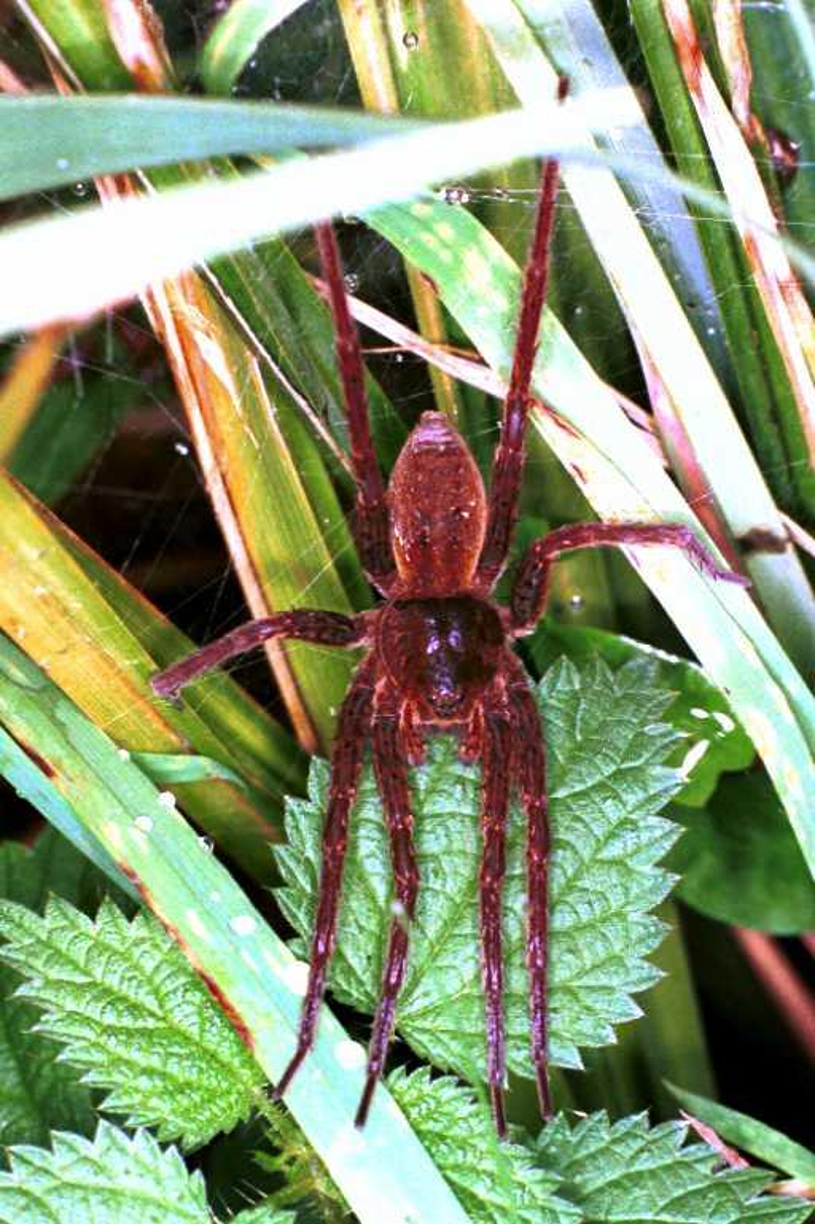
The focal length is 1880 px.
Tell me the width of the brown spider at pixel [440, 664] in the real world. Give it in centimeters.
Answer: approximately 3.6 centimeters
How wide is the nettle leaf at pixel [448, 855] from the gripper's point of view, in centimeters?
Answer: approximately 2.5 centimeters
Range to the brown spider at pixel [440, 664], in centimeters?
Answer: approximately 11.8 centimeters
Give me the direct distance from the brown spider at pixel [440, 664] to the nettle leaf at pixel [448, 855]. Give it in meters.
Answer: approximately 0.012 meters
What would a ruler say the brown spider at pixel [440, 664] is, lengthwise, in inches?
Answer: approximately 2.4 inches
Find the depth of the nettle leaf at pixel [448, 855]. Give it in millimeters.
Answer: approximately 114 millimeters
